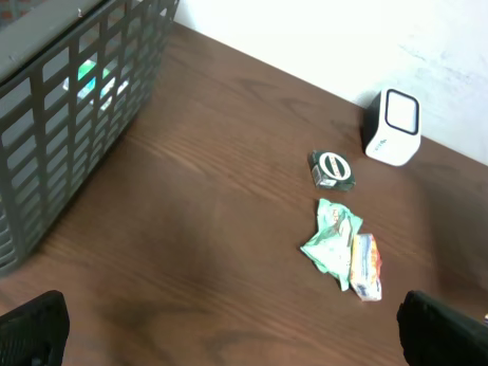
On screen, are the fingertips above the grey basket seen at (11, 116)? no
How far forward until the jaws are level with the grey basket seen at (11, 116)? 4.1 in
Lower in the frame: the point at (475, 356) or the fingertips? the point at (475, 356)
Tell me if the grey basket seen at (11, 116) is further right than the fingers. no
